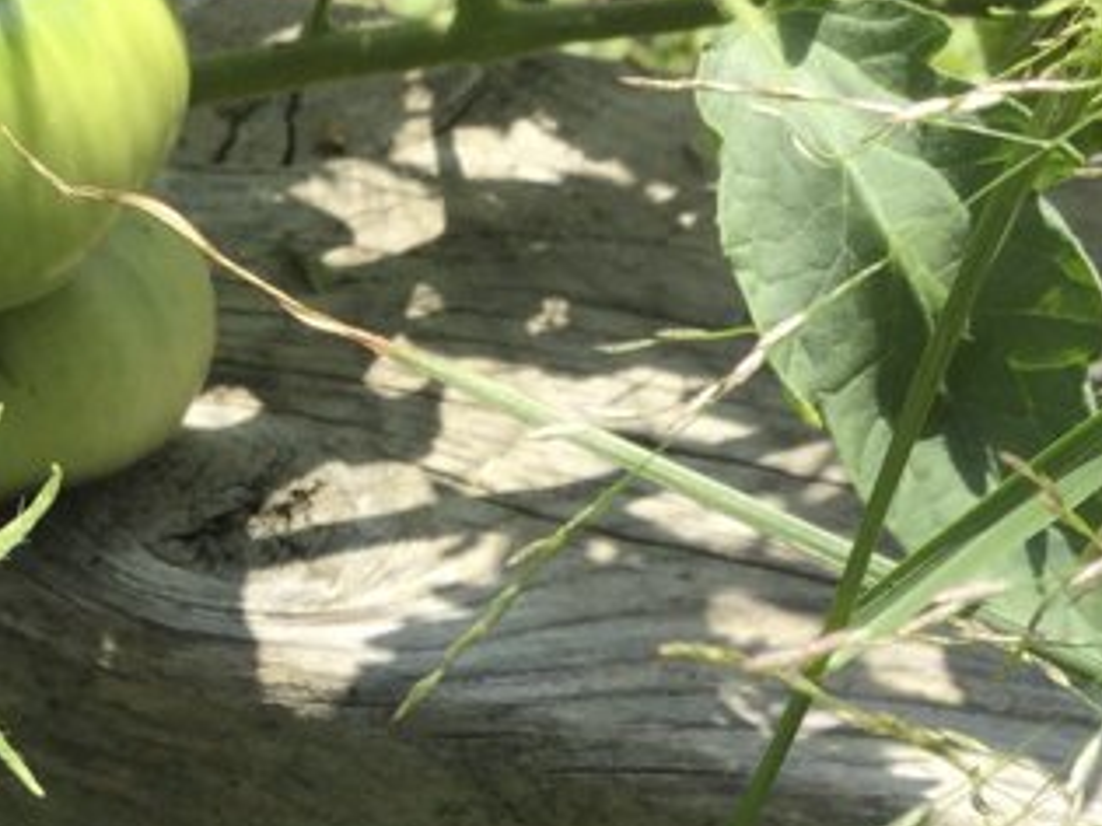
Looking at this picture, how long is the tomato leaf near 897,260? Tell me briefly. 7.4 cm or so.
